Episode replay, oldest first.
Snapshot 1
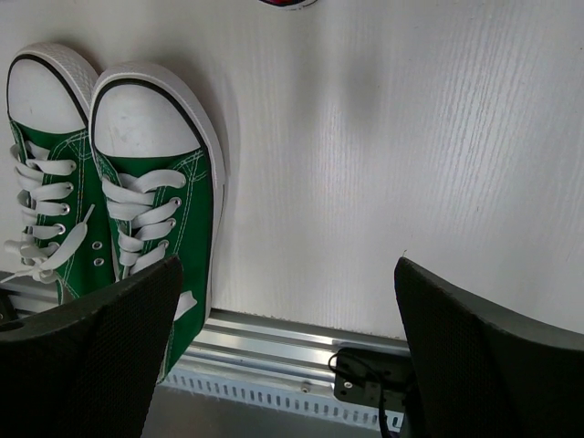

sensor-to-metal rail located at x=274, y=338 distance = 368 millimeters
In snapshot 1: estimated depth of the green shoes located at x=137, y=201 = 245 millimeters
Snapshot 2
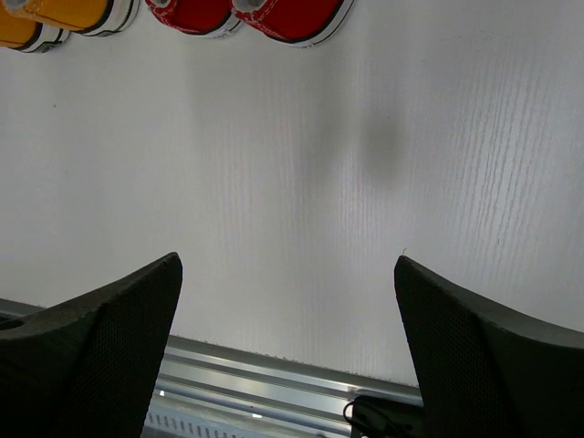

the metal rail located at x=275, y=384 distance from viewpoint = 350 millimeters
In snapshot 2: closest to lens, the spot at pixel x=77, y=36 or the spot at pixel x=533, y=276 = The spot at pixel x=533, y=276
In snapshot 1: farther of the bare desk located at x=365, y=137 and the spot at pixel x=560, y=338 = The bare desk located at x=365, y=137
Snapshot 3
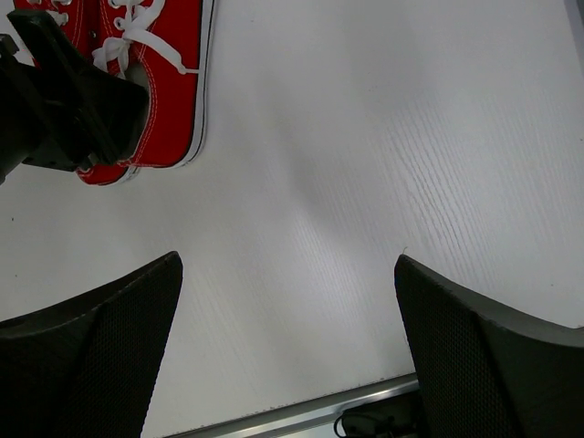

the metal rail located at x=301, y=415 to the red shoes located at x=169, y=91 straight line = 338 millimeters
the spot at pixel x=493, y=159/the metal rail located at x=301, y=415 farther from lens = The metal rail located at x=301, y=415
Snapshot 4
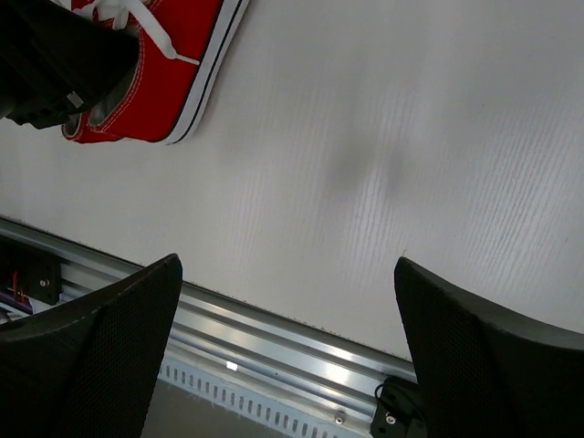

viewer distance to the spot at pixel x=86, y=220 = 416 millimeters
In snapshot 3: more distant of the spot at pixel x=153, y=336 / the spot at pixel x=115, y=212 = The spot at pixel x=115, y=212
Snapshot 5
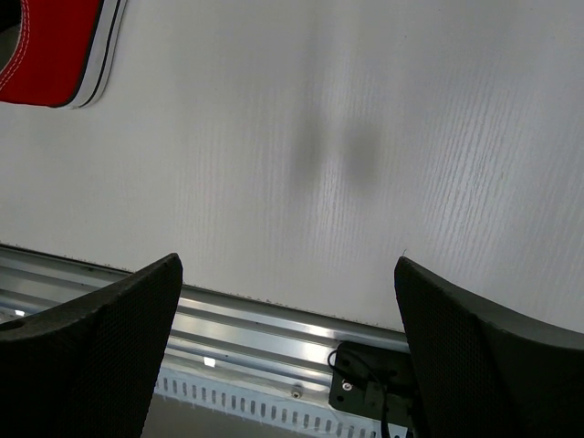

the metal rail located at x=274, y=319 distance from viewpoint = 325 millimeters
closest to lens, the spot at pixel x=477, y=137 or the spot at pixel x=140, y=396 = The spot at pixel x=140, y=396
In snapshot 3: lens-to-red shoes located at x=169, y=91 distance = 281 millimeters
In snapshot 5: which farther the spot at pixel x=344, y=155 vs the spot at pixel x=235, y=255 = The spot at pixel x=235, y=255
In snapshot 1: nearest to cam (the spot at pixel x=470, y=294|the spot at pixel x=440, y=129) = The spot at pixel x=470, y=294
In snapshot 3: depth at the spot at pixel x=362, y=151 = 320 millimeters
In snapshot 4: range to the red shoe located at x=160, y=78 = 270 millimeters
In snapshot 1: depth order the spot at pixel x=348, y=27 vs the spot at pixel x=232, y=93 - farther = The spot at pixel x=232, y=93
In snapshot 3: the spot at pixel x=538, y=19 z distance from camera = 285 millimeters
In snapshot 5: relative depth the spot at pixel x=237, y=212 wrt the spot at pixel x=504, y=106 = 68 millimeters
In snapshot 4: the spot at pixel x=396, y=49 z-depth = 263 millimeters
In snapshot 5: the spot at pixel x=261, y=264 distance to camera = 310 millimeters
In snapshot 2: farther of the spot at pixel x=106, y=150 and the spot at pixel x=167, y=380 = The spot at pixel x=167, y=380
